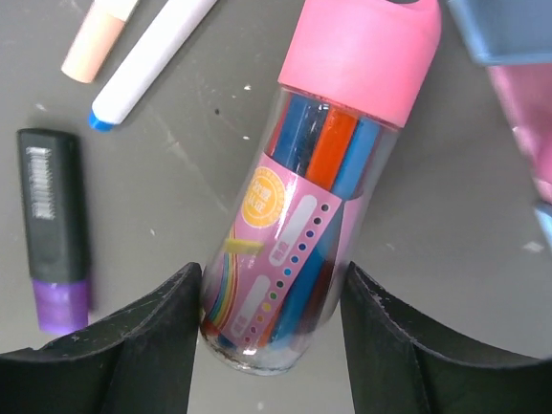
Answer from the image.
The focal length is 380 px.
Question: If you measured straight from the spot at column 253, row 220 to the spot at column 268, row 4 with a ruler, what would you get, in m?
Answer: 0.090 meters.

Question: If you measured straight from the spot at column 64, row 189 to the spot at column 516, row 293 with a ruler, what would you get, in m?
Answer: 0.228 meters.

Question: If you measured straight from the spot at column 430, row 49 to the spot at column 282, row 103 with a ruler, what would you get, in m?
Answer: 0.044 meters.

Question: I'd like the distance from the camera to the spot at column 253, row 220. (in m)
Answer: 0.116 meters.

